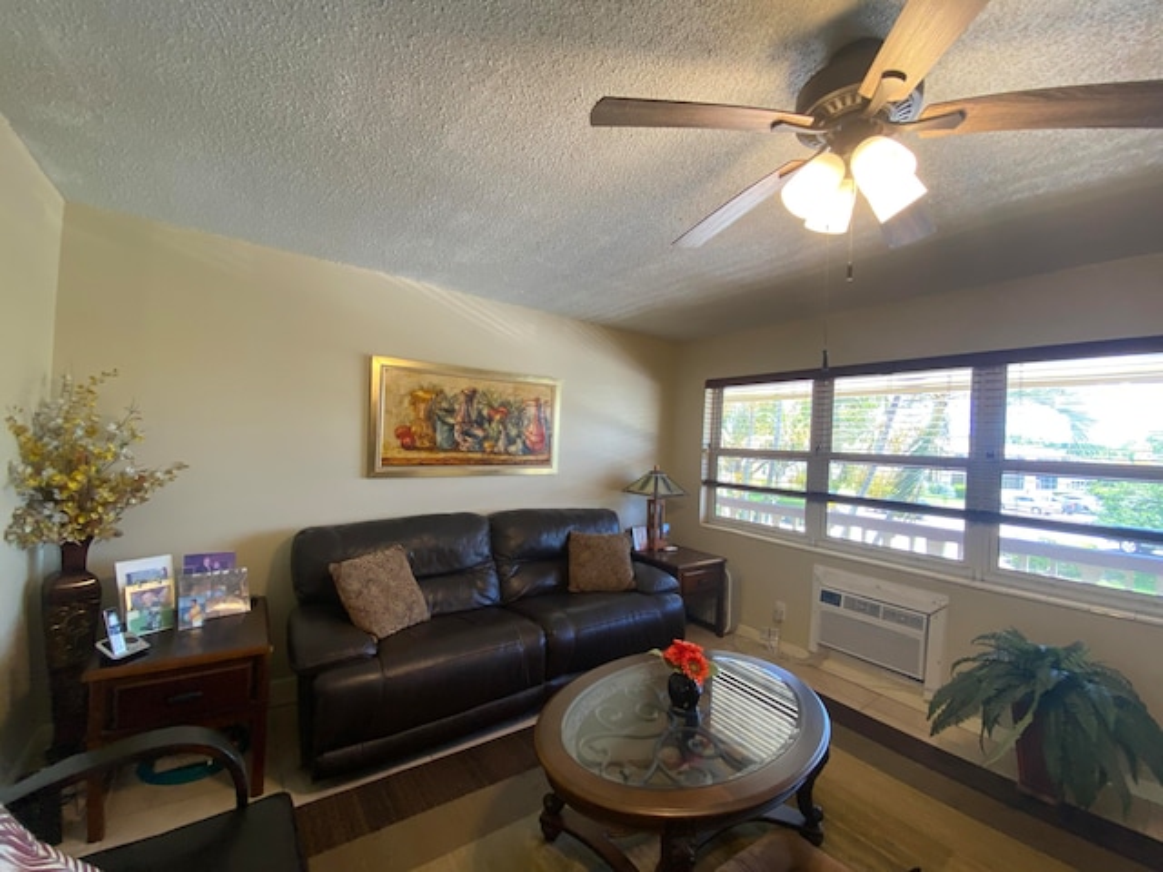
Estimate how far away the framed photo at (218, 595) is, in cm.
215.8
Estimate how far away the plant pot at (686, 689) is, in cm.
175.0
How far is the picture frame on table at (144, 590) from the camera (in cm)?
202.3
